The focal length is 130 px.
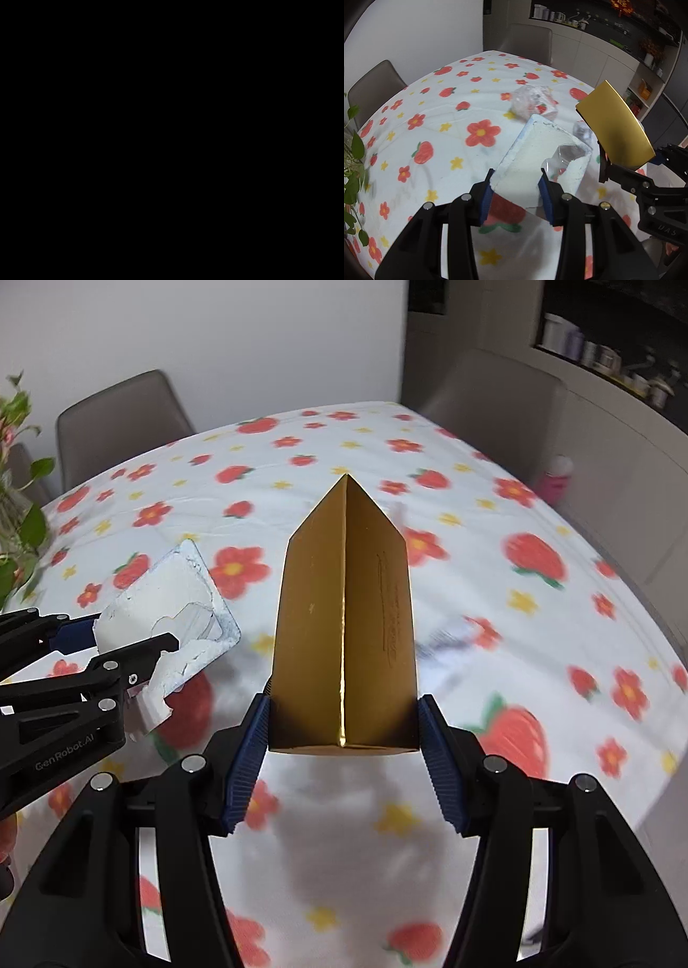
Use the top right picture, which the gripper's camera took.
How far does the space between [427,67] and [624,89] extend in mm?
2250

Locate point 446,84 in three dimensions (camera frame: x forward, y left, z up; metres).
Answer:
(0.338, 0.215, 0.169)

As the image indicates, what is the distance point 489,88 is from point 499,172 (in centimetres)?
28.8

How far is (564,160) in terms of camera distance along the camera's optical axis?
0.106 m

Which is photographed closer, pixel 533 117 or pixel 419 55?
pixel 533 117

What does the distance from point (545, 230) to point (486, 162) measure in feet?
0.449

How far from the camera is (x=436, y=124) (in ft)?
0.796

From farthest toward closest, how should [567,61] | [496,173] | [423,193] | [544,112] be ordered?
[567,61] > [544,112] > [423,193] > [496,173]

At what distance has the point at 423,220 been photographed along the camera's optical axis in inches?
1.93

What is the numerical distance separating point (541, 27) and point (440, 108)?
1.008 meters

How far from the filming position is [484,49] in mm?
1031

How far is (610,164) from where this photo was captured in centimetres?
11.0

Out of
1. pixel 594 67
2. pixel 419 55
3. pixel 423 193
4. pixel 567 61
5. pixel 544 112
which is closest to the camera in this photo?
pixel 423 193

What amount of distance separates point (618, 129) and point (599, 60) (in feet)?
6.192

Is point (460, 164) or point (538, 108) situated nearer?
point (460, 164)

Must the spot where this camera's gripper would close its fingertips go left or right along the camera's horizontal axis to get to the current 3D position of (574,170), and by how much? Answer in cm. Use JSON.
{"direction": "right", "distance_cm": 5.0}

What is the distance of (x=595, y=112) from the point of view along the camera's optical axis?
0.386ft

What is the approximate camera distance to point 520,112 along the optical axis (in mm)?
241

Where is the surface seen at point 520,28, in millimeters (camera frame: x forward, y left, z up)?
(772, -33, 892)

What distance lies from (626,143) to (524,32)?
109.6cm

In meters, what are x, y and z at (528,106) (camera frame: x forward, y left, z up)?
(0.232, -0.022, 0.060)

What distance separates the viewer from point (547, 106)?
22.8 centimetres

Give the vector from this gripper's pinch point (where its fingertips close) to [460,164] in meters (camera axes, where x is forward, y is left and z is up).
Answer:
(0.067, 0.091, -0.005)

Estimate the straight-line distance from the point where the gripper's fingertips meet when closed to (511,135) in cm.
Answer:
11.8

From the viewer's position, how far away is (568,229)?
0.050 m

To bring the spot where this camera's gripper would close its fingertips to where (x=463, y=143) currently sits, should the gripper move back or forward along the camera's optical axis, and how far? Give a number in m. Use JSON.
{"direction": "forward", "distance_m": 0.090}

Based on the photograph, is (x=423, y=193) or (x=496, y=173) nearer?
(x=496, y=173)
